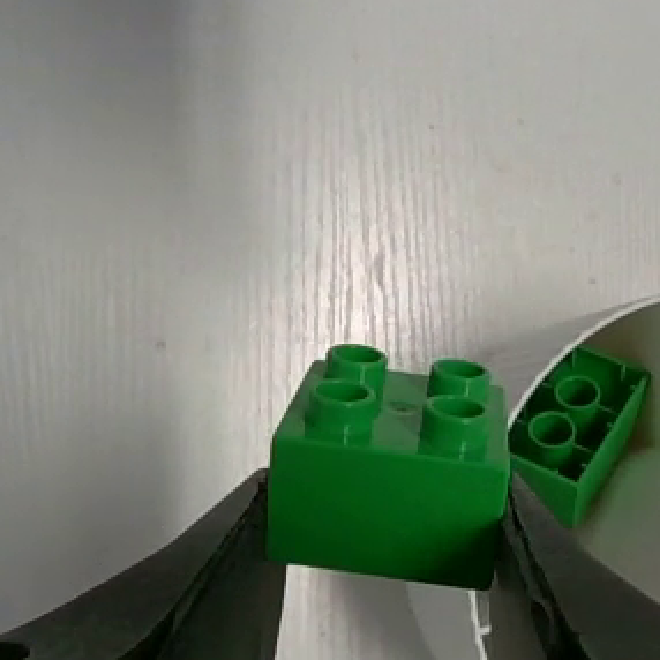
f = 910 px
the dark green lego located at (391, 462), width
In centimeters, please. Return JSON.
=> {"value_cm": 3.2}
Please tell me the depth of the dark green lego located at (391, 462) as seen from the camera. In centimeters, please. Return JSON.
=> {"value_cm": 12.1}
